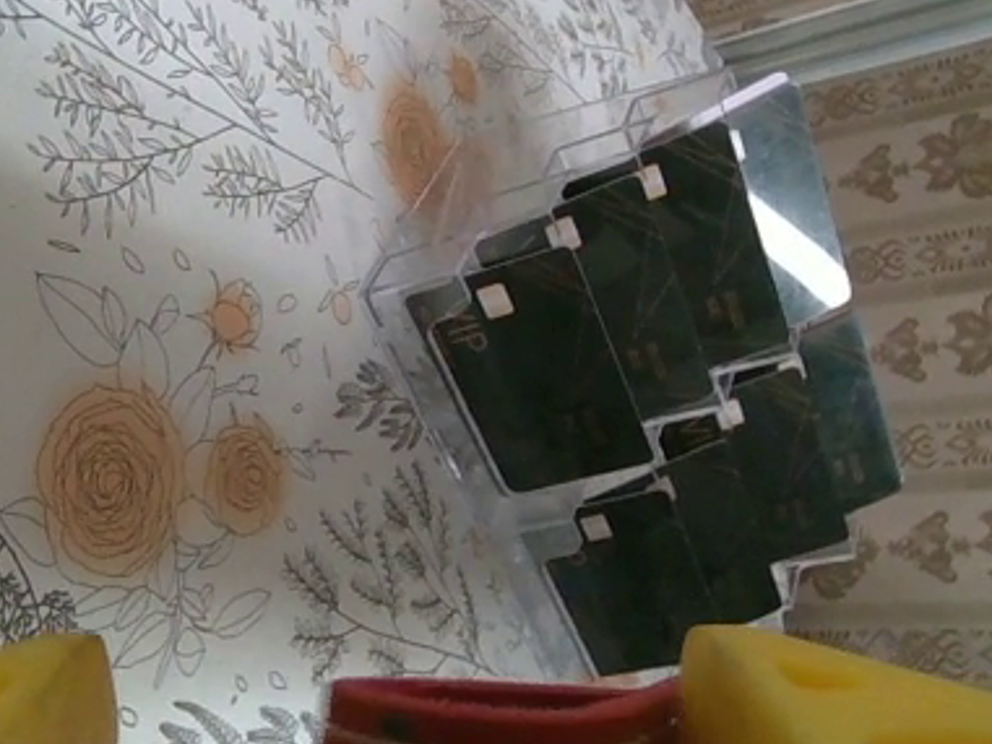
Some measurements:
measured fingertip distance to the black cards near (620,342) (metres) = 0.241
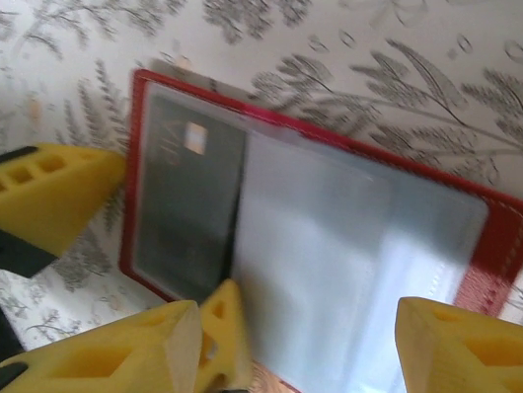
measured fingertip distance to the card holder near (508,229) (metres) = 0.062
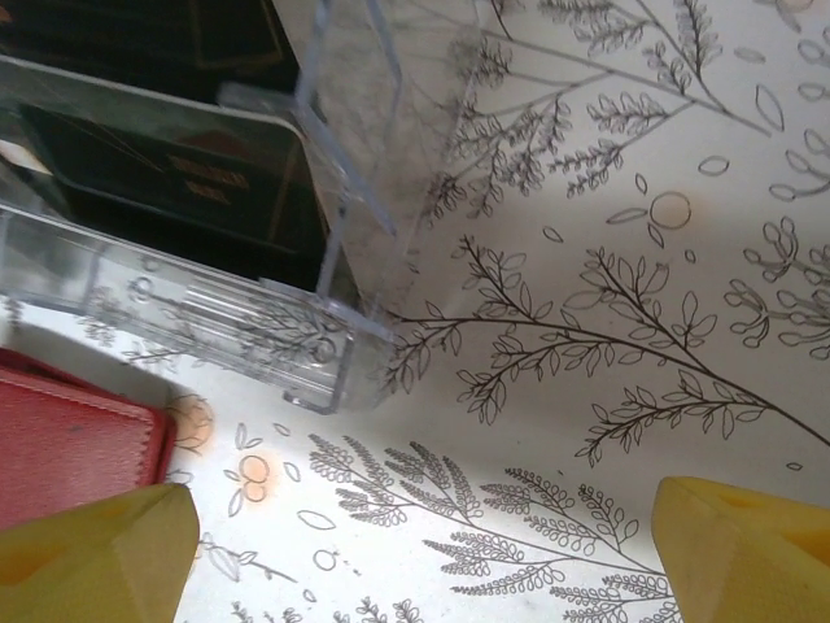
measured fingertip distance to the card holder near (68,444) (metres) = 0.114
